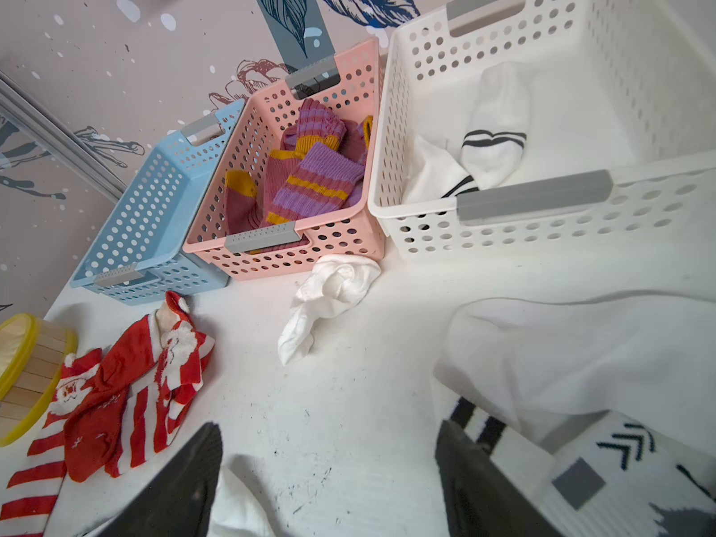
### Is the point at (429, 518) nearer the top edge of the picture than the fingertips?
No.

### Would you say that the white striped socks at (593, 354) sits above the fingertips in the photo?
Yes.

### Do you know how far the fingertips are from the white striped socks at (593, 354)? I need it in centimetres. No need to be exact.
I'd put it at 19 centimetres.

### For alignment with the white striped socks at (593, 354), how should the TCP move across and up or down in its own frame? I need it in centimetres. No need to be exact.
It's 16 centimetres to the right and 4 centimetres down.

